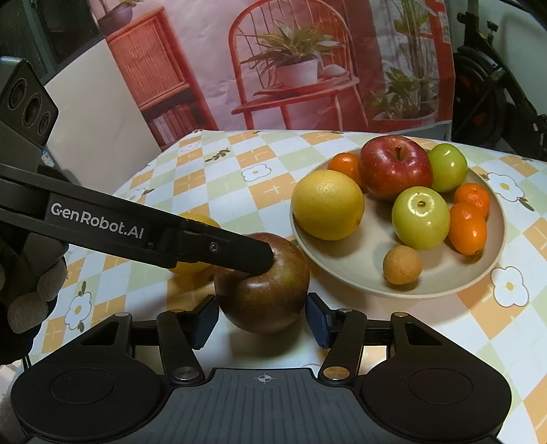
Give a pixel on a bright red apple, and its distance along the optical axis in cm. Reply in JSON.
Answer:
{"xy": [395, 167], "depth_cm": 18.0}

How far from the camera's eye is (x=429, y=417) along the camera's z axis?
0.04 m

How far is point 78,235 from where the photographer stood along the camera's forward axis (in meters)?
0.07

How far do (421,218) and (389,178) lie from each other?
0.05m

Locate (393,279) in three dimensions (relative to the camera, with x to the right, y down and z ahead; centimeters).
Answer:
(9.0, 2.8, 15.6)

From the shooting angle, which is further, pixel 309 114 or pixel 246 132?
pixel 309 114

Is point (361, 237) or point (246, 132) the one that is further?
point (246, 132)

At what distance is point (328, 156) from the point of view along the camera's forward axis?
324mm

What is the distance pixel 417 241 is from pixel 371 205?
0.260 feet

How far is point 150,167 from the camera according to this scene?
0.51m

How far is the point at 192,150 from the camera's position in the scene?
496 mm

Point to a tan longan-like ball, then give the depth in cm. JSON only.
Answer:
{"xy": [402, 265], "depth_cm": 15.0}

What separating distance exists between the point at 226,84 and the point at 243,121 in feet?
0.47

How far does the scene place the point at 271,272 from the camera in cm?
12.6

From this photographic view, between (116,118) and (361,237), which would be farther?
(116,118)

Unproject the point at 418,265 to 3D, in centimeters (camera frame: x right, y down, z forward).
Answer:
(10.6, 1.8, 14.9)

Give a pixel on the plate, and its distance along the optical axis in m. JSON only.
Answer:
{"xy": [359, 270], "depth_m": 0.184}

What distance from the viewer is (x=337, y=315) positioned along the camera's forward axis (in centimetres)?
9.9

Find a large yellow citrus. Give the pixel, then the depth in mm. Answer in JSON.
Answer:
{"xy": [327, 205], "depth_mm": 183}

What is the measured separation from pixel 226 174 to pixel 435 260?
0.971 feet

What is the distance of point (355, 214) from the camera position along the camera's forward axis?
0.600ft
